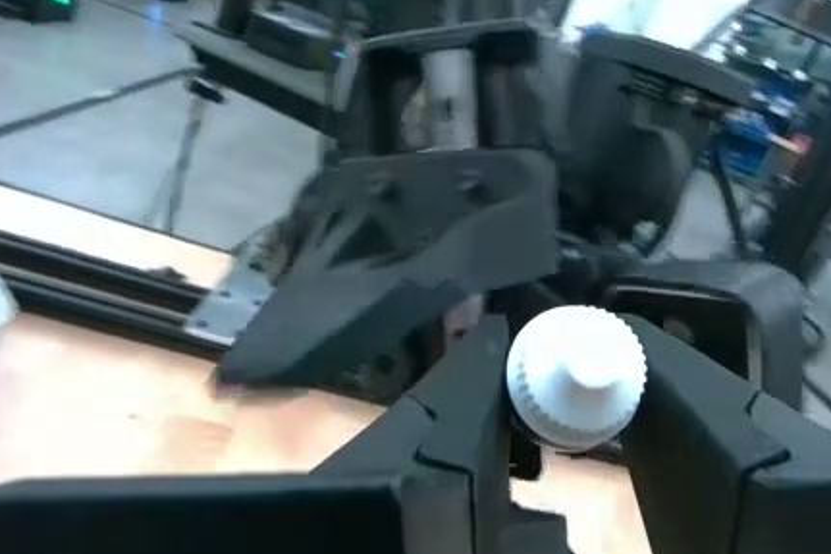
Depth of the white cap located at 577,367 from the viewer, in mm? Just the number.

83

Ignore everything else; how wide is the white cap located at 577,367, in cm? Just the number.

1.9

